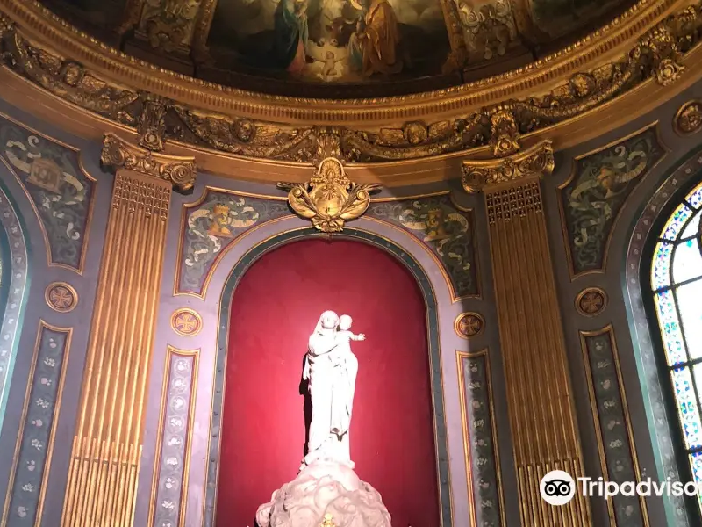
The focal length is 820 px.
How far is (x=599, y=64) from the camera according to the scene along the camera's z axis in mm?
9790

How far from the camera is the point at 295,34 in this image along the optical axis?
435 inches

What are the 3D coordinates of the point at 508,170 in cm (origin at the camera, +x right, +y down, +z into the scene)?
(192, -113, 1001)

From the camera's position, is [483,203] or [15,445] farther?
[483,203]

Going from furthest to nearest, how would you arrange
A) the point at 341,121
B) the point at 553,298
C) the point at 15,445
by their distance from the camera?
the point at 341,121
the point at 553,298
the point at 15,445

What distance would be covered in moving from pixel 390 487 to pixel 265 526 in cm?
159

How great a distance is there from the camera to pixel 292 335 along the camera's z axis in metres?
9.70

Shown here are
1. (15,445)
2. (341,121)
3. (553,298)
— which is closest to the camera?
(15,445)

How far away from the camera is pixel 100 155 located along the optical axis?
31.2 feet

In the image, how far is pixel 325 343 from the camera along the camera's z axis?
875 centimetres

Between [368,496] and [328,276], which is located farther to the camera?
[328,276]

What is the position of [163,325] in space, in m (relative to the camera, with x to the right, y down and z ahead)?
(-2.05, 0.68, 8.97)

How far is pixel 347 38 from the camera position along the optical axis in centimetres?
1125

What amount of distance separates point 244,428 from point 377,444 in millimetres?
1483

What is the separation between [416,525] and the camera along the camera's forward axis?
8523mm

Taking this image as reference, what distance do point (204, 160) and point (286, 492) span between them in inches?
174

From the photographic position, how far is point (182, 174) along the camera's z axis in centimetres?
986

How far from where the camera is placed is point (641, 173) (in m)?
9.14

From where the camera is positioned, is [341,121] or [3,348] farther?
[341,121]

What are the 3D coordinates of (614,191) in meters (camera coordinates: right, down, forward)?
(2.98, -0.82, 9.30)

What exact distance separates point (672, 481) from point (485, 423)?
6.27 feet

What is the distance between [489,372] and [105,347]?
4.08m

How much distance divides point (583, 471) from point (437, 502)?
4.94 ft
